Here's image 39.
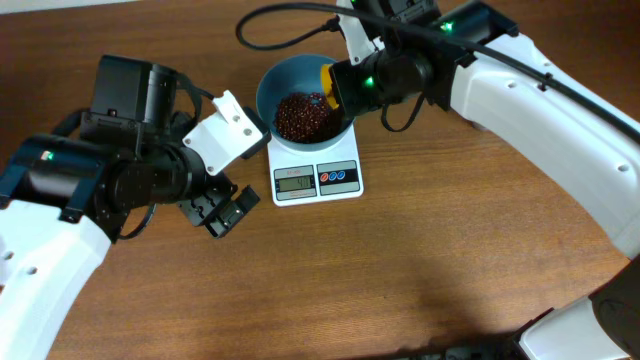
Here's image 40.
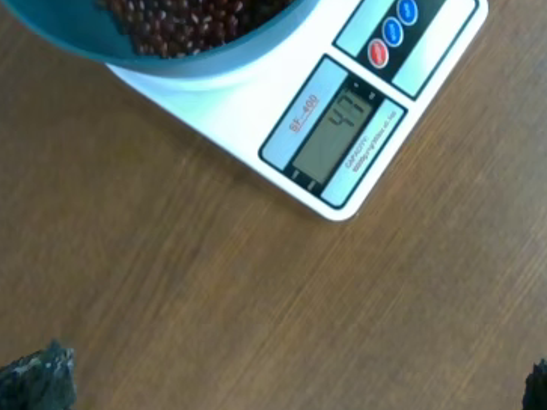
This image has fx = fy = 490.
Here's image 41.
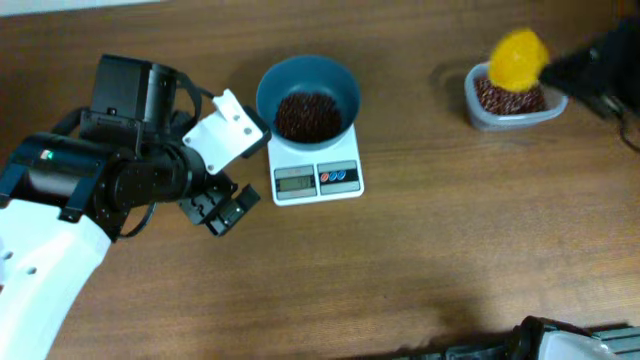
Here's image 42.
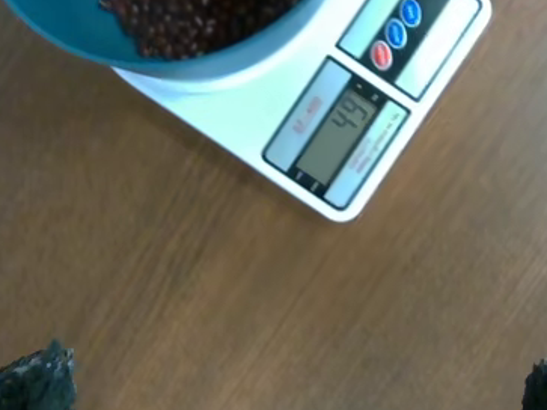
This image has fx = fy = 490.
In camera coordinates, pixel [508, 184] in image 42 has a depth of 0.269m.
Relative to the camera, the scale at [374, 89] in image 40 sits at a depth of 0.267m.
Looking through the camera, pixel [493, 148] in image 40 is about 0.271m away.
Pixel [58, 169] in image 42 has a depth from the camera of 0.312m.
